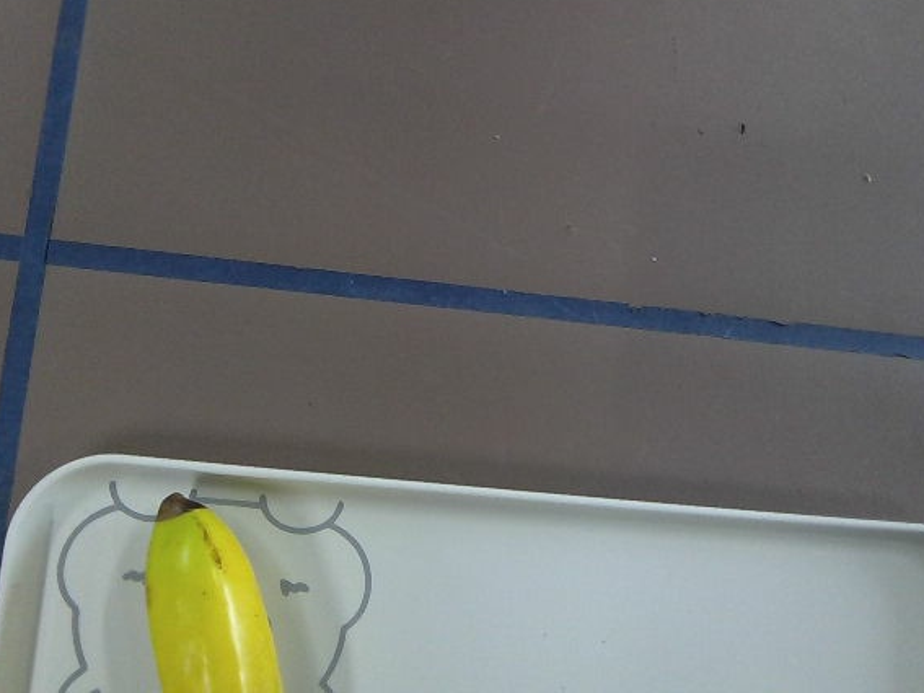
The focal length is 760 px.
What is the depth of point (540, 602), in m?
0.294
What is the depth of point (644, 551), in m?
0.300
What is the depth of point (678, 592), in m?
0.300
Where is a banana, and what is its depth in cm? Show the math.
Pixel: (209, 620)
Endpoints: (147, 606), (258, 587)
Span in pixels = √((258 − 147)² + (606 − 587)²) = 113 px
True span ≈ 3.6 cm
Depth = focal length × true span ÷ span in pixels = 760 × 3.6 ÷ 113 = 24.2 cm
